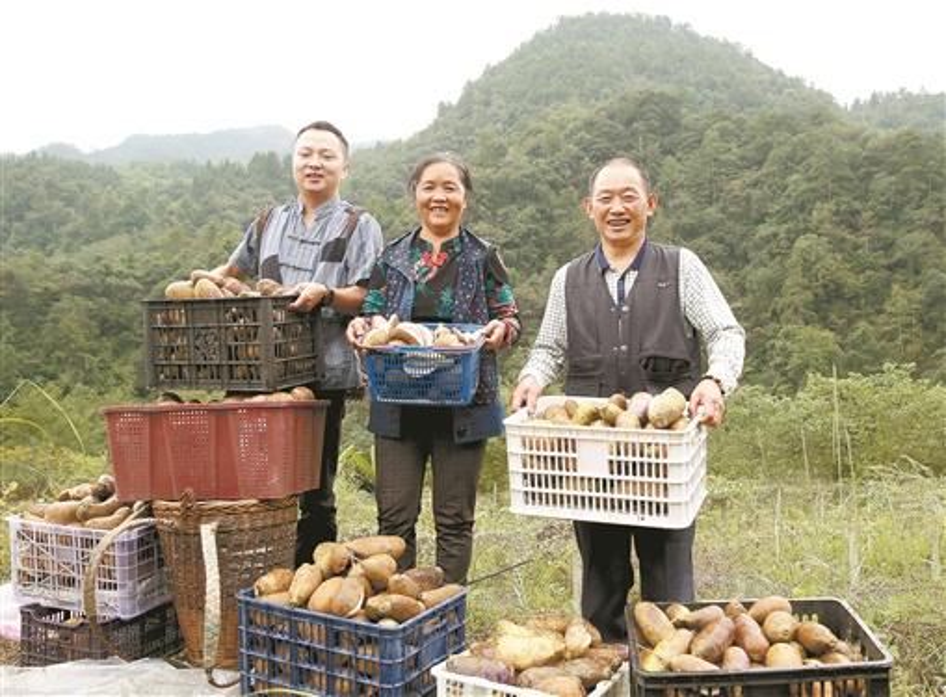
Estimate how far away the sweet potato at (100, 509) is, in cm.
342.2
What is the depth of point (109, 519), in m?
3.31
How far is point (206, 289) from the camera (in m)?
3.29
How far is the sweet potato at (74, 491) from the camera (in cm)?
361.5
